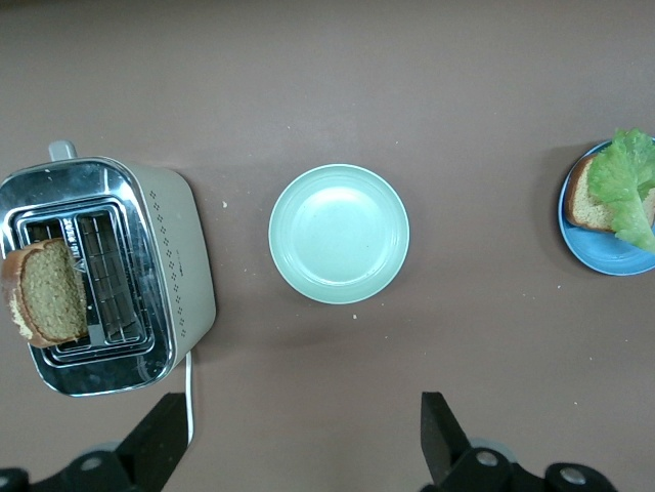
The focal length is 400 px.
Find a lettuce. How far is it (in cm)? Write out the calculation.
Position in the image: (621, 171)
Opposite edges: (621, 130), (621, 238)
Size in pixels = 238 - 130 = 108 px
Physical size ~ 14.5 cm
Distance from the camera = focal length * physical size / size in pixels = 400 * 14.5 / 108 = 53.7 cm
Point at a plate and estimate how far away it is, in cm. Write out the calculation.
Position in the image: (340, 224)
Opposite edges: (269, 234), (408, 234)
Size in pixels = 408 - 269 = 139 px
Physical size ~ 19.8 cm
Distance from the camera = focal length * physical size / size in pixels = 400 * 19.8 / 139 = 57.0 cm
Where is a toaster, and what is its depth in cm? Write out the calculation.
Position in the image: (126, 219)
Opposite edges: (81, 158), (138, 386)
Size in pixels = sqrt((138 - 81)**2 + (386 - 158)**2) = 235 px
Physical size ~ 24.4 cm
Distance from the camera = focal length * physical size / size in pixels = 400 * 24.4 / 235 = 41.5 cm
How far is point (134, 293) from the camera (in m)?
0.410
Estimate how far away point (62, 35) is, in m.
0.549
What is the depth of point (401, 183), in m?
0.578
